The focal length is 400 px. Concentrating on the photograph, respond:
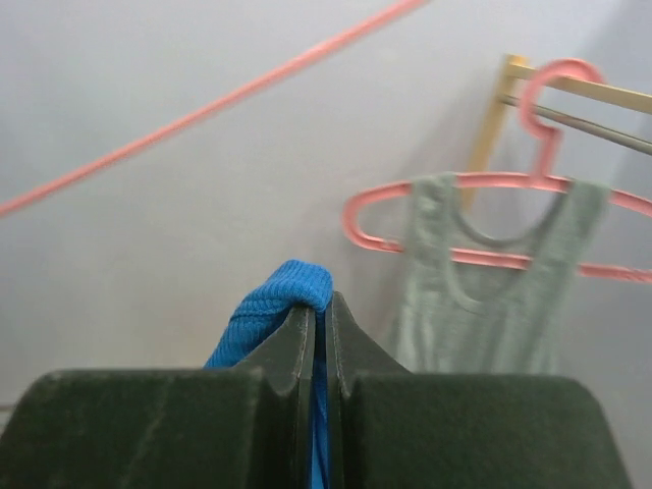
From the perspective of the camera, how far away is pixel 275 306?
0.393ft

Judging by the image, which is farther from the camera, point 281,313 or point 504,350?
point 504,350

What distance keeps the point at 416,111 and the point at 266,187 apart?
220 millimetres

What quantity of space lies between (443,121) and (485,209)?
0.530 ft

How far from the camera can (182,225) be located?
0.543 metres

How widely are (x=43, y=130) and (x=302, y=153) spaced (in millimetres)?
301

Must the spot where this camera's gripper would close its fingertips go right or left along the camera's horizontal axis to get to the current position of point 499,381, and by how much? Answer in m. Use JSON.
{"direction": "right", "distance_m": 0.016}

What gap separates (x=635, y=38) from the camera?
515 millimetres

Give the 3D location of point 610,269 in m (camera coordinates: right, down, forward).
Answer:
(0.329, 0.024, 0.458)

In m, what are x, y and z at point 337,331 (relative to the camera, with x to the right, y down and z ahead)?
(0.003, 0.021, 0.101)

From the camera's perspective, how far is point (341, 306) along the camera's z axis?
0.124 m

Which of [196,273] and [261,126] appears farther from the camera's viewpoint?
[196,273]

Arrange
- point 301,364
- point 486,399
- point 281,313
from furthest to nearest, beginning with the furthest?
point 281,313
point 301,364
point 486,399

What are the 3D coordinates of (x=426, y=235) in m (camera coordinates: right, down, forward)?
(0.117, -0.015, 0.468)

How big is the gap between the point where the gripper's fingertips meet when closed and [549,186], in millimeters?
382

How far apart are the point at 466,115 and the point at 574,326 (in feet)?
1.441

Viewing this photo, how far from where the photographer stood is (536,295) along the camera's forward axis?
18.70 inches

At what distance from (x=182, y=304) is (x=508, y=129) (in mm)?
532

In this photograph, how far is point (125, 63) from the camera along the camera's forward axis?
43.5cm

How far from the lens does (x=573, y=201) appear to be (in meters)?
0.429

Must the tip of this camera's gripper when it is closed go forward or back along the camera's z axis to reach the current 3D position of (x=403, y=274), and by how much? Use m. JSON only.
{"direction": "forward", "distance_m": 0.341}

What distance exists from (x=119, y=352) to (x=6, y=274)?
0.194 meters

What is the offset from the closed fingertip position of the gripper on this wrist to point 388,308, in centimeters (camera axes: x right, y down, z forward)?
(10.8, 8.2, 53.9)

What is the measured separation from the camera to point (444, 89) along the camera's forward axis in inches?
19.98

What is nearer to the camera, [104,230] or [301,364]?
[301,364]

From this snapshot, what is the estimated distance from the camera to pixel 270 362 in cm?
8.1

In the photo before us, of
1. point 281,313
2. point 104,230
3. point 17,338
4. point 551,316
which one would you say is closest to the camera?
point 281,313
